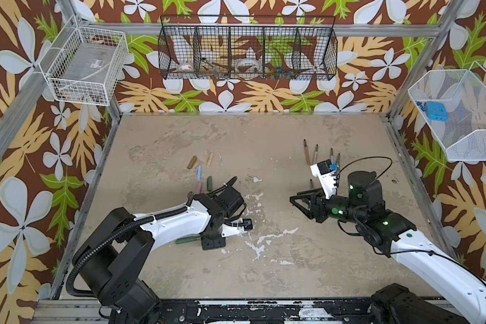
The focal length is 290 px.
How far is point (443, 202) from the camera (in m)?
0.955
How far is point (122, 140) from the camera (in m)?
1.157
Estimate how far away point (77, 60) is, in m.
0.888
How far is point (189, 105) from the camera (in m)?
1.239
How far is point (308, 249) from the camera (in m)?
0.872
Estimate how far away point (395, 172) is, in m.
1.050
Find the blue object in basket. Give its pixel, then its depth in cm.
(435, 110), 87.1 cm
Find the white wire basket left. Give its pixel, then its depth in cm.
(87, 64), 87.3 cm
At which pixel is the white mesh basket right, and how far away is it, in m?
(467, 112), 0.848 m
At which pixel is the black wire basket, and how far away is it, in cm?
(248, 48), 100.8 cm
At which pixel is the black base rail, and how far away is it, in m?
(198, 316), 0.763 m
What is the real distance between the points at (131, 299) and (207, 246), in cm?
25.6
